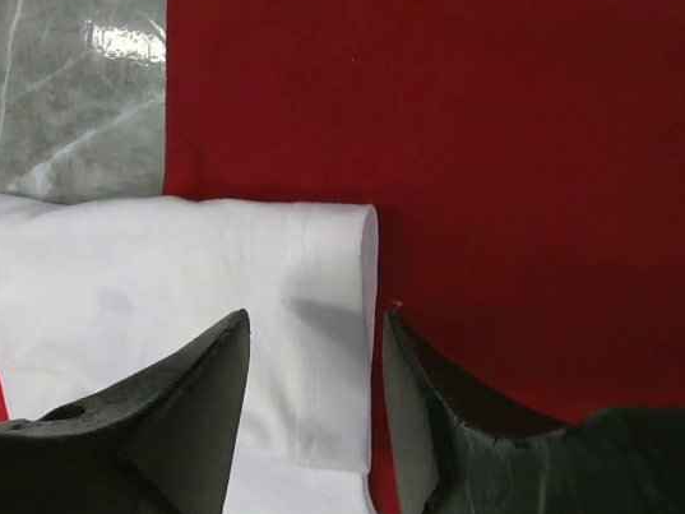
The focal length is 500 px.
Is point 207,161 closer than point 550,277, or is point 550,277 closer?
point 550,277

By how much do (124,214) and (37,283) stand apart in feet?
0.28

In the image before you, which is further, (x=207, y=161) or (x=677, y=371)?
(x=207, y=161)

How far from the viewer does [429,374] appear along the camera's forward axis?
95 mm

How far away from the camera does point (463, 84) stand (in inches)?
5.91

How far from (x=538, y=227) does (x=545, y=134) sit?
0.092ft

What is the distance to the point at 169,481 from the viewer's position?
0.08 meters

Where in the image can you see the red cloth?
(487, 151)

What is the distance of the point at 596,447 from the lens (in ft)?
0.12

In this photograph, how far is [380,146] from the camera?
0.16m

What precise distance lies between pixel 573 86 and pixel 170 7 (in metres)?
0.13

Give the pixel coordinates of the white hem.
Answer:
(170, 265)

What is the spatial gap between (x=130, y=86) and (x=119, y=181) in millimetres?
41

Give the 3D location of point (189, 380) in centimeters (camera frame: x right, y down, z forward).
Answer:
(-2.8, 2.3, 9.1)

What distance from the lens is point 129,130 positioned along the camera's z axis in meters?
0.21

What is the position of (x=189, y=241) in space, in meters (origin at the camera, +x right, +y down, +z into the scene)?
(-0.054, -0.005, 0.176)

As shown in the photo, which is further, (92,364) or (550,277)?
(92,364)

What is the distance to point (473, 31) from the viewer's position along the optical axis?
0.14 m

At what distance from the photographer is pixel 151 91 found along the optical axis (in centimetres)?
20.4
